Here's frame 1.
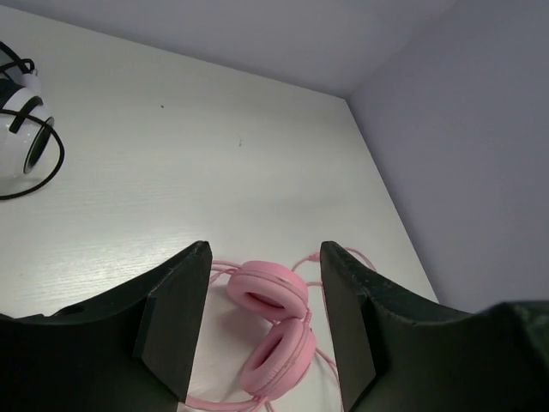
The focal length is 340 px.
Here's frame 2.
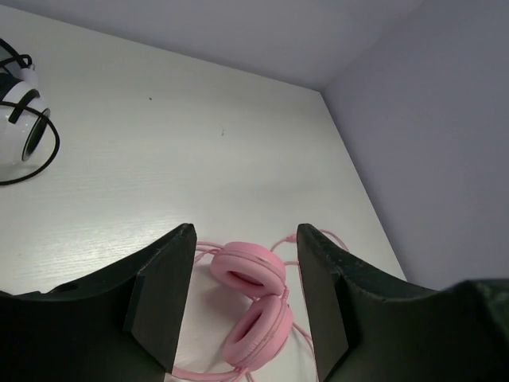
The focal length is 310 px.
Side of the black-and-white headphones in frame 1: left.
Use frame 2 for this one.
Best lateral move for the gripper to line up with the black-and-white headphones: left.
